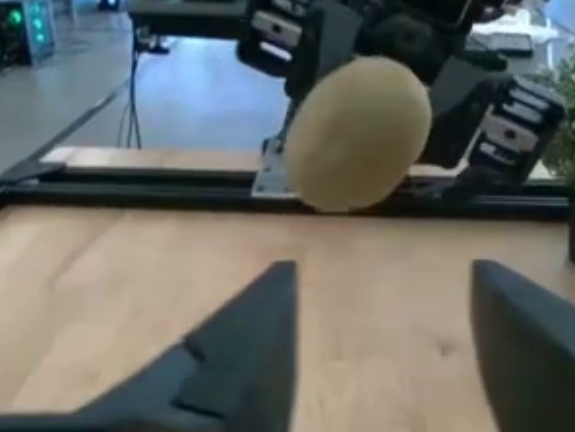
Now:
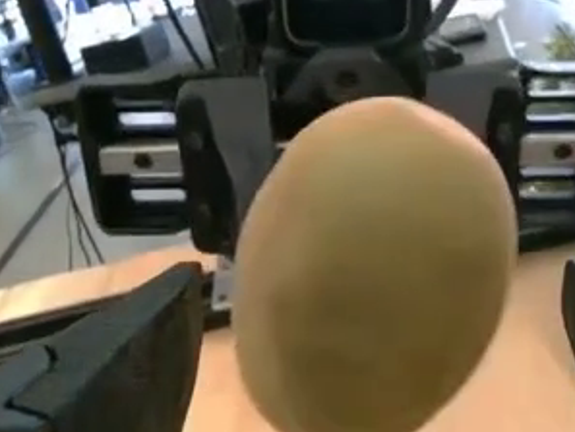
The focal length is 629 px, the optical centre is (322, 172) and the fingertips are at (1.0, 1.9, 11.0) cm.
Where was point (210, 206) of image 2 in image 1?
[300, 72]
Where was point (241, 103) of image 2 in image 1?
[343, 23]
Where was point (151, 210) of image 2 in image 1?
[269, 57]
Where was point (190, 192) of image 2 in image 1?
[294, 59]
